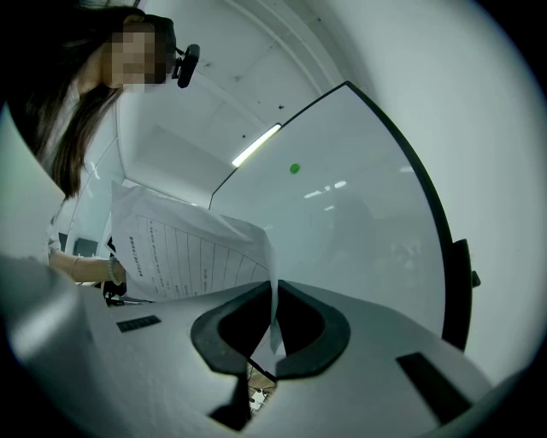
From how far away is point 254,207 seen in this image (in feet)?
1.544

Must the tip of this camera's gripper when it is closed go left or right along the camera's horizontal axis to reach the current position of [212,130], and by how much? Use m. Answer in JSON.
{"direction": "left", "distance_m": 1.364}

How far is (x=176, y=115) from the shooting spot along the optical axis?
1.883 m

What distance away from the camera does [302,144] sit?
1.240 ft

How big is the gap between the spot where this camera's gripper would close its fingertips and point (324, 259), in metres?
0.158

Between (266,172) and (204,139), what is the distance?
3.098 m

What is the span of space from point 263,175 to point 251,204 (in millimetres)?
121

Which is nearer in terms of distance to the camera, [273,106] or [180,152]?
[273,106]

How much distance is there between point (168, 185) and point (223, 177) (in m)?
1.444

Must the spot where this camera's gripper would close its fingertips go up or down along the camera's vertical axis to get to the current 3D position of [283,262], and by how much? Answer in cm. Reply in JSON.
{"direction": "down", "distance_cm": 5.5}

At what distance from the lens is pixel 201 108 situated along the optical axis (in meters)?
1.847

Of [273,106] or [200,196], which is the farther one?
[200,196]

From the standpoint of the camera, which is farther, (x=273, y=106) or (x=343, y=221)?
(x=273, y=106)

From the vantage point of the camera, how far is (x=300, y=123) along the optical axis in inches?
16.71

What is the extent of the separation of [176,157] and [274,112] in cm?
251.2

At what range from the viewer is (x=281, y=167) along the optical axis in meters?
0.421

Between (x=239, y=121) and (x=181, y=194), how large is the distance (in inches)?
83.30

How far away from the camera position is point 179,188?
104.20 inches

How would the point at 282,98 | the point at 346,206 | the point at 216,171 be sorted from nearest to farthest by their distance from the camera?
the point at 346,206 → the point at 282,98 → the point at 216,171

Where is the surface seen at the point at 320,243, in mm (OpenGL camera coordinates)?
(90, -53, -242)

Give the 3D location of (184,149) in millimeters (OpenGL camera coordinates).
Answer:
(-2287, 1697, -2635)

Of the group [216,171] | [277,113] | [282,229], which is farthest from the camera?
[216,171]

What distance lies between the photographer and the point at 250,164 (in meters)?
0.634

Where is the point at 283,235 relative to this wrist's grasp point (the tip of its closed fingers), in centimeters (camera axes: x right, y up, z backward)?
(2.8, 0.5, -21.5)

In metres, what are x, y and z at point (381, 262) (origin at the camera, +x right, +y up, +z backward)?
(0.161, -0.069, -0.156)

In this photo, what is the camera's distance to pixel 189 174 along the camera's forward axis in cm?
278.9

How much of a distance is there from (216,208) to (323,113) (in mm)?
820
